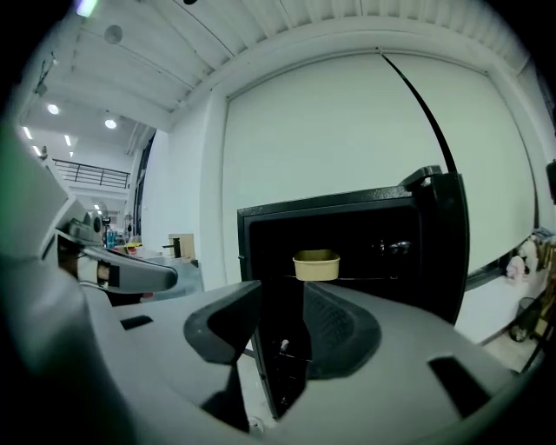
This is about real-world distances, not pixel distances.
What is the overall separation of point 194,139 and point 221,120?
37.7 centimetres

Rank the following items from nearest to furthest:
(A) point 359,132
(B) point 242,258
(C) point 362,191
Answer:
1. (C) point 362,191
2. (B) point 242,258
3. (A) point 359,132

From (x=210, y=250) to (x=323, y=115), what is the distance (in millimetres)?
1364

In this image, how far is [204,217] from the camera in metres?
0.992

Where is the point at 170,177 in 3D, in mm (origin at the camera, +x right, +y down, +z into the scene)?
(-1318, -500, 1265)

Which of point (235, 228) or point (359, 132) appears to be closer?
point (359, 132)

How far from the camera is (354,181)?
0.691 metres

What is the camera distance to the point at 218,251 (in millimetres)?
1058

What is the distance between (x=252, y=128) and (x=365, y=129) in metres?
0.934

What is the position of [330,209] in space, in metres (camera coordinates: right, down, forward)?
(0.083, -0.017, 0.211)

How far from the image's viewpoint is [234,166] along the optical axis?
1100 millimetres

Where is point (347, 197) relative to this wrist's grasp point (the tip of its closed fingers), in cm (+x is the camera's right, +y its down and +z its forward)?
(11.5, -8.8, 9.3)

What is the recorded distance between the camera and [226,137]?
1.202 m

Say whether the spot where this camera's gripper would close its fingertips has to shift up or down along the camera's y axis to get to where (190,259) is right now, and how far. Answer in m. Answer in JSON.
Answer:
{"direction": "down", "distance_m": 0.264}

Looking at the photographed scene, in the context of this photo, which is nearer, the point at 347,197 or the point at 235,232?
the point at 347,197

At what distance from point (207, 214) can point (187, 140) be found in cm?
100.5

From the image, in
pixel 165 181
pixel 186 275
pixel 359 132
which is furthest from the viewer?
pixel 165 181

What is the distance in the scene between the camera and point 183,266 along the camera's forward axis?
0.784 meters

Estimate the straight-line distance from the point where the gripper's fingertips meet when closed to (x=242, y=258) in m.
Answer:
0.196

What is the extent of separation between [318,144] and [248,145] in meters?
0.611

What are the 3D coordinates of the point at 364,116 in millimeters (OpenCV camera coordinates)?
(561, -694, 655)

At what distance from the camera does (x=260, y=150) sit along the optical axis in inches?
38.95

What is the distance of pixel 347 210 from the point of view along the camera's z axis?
0.199 meters

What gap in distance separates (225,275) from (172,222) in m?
0.807

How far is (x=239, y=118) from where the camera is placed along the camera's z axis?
1.151 meters

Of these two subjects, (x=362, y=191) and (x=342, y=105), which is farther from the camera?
(x=342, y=105)

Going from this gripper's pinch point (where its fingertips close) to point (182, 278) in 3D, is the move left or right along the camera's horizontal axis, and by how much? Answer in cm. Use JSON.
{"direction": "left", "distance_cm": 68.9}
